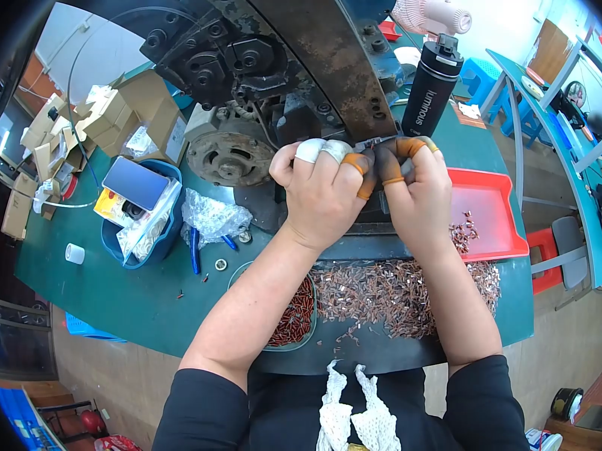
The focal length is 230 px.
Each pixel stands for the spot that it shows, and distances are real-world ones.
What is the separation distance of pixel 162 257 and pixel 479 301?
0.51 metres

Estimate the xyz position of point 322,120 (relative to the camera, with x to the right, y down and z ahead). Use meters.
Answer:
(0.017, -0.088, 0.177)

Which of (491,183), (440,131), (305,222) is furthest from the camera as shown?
(440,131)

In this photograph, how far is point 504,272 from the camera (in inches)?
11.78

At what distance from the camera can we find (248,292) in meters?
0.24

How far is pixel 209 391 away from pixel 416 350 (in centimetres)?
30.1

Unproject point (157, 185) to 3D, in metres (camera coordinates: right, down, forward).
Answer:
(-0.281, -0.081, 0.387)

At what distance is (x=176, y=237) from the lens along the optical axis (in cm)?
38.6

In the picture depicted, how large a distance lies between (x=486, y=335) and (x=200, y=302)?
0.43m

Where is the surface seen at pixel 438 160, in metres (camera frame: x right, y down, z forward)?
(0.130, -0.065, 0.186)

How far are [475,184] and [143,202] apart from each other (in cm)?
65.1

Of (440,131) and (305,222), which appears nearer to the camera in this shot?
(305,222)

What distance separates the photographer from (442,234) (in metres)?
0.19

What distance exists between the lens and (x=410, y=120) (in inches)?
15.14

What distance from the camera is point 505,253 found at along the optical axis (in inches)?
12.17

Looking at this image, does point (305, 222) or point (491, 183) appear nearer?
point (305, 222)

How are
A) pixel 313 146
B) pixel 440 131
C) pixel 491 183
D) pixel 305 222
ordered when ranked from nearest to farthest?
pixel 313 146 < pixel 305 222 < pixel 491 183 < pixel 440 131

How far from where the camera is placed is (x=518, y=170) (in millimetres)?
708

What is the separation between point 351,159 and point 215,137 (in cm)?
16.5

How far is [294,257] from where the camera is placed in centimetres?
24.6

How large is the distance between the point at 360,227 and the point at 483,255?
9.56 inches

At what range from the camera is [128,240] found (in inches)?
13.88

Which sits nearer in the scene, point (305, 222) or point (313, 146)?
point (313, 146)
